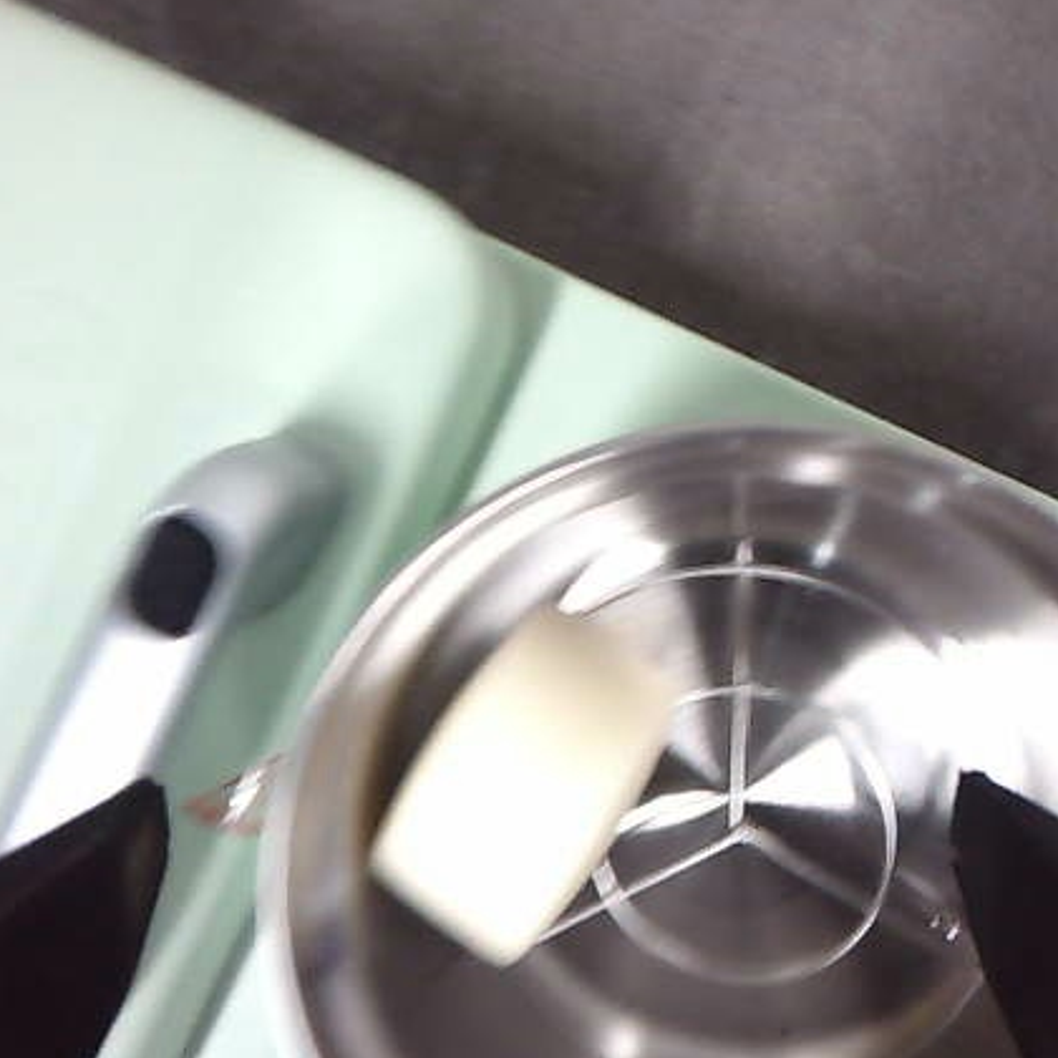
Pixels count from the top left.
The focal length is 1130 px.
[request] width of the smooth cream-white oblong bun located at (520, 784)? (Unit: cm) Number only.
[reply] 3.6
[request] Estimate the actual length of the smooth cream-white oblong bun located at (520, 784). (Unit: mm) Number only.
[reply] 61
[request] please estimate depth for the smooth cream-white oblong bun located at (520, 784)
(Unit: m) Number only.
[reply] 0.191
